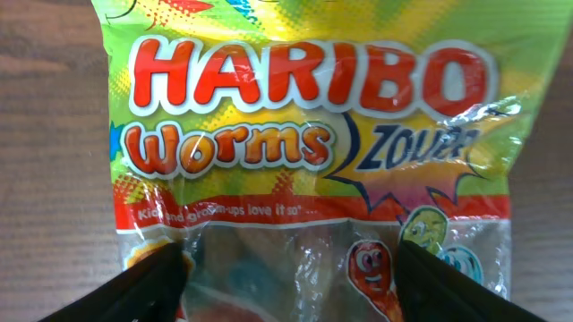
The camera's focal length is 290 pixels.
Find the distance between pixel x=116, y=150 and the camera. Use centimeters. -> 8.7 centimeters, roughly.
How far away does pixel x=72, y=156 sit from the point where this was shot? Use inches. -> It's roughly 4.0 inches from the lens.
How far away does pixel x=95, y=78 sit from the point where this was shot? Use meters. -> About 0.103 meters from the camera.
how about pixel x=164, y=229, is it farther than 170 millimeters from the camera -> No
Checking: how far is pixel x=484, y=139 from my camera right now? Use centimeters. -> About 9.8 centimeters.
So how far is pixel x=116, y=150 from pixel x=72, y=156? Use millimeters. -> It comes to 29 millimeters.
